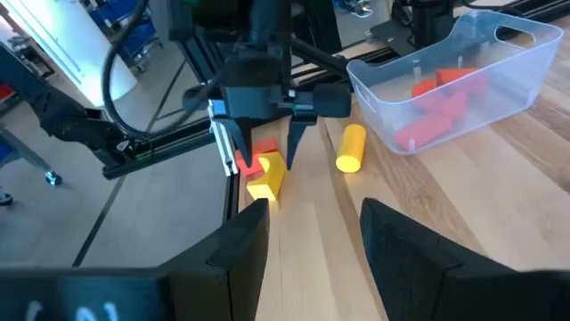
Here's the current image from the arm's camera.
Prompt: How far should the jaws open to grab the yellow cylinder? (Unit: inches) No need to be exact.
Response: 1 inch

Prompt: Given the yellow cylinder and the black frame rail, return the one farther from the camera.
Response: the black frame rail

Prompt: Report the point-to-point distance between the yellow cylinder at (350,147) and the black frame rail at (169,143). (Unit: inches) No need to be exact.
Response: 14 inches

